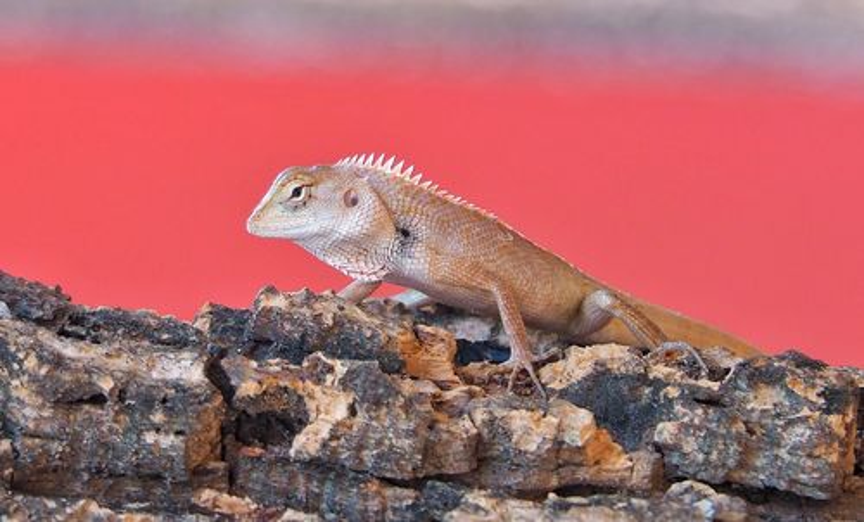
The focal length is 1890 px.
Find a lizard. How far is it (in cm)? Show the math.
Location: (458, 258)
Edges: (272, 189), (756, 355)
Size in the image = sqrt((756 - 272)^2 + (355 - 189)^2) = 512 px
Physical size: about 11.0 cm
Depth = focal length * physical size / size in the image = 1890 * 11.0 / 512 = 40.6 cm
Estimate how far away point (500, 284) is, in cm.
40.3
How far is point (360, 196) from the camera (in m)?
0.405
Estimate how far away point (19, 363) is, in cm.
31.3
